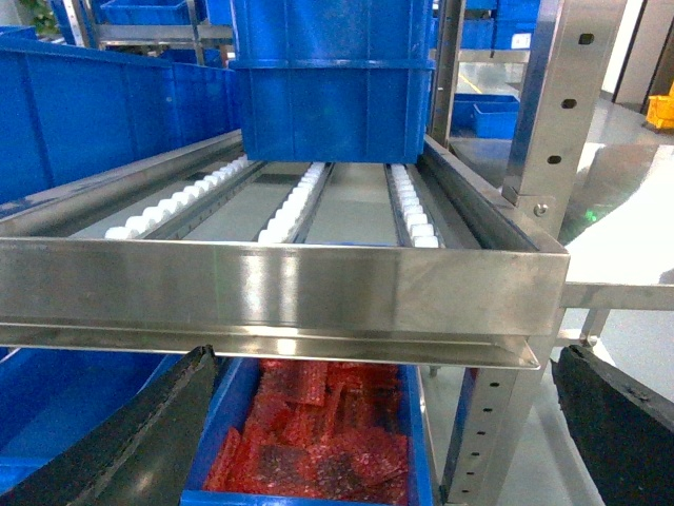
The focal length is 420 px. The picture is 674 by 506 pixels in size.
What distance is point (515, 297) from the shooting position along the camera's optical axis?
300 millimetres

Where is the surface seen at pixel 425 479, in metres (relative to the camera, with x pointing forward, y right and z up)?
(0.569, 0.110, -0.293)

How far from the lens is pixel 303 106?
2.391 feet

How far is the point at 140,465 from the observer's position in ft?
0.23

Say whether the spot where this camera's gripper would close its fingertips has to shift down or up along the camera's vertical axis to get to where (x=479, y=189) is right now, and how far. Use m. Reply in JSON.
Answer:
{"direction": "up", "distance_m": 0.103}

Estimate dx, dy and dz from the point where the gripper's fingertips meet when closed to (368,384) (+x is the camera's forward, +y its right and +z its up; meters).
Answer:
(0.771, 0.039, -0.230)

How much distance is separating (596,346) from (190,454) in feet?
4.67

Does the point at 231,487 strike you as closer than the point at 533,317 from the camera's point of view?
No

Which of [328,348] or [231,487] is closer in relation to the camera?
[328,348]

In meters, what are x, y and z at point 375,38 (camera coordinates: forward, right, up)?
(0.672, 0.049, 0.355)

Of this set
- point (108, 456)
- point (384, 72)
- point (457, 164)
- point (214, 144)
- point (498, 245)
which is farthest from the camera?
point (214, 144)

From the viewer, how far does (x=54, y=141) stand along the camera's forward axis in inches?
19.20

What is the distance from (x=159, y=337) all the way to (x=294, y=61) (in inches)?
20.99

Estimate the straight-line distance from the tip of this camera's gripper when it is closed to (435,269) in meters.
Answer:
0.20

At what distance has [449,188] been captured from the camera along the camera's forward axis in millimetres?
585

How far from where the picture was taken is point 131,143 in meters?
0.64

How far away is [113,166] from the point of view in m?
0.60

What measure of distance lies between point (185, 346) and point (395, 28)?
57.9 cm

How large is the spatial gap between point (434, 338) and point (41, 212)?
377 millimetres

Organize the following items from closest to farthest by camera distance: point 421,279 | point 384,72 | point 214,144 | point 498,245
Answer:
point 421,279
point 498,245
point 384,72
point 214,144

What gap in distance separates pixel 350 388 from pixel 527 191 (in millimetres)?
587

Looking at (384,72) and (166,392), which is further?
(384,72)

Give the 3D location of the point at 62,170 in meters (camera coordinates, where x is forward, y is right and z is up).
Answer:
(0.504, -0.336, 0.109)

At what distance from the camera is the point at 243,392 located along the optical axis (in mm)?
821

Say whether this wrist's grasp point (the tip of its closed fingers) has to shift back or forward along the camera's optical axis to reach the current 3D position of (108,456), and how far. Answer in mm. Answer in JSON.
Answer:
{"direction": "back", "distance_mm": 36}

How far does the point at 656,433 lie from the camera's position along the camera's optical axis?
0.232 ft

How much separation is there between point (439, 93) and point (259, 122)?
1.454 ft
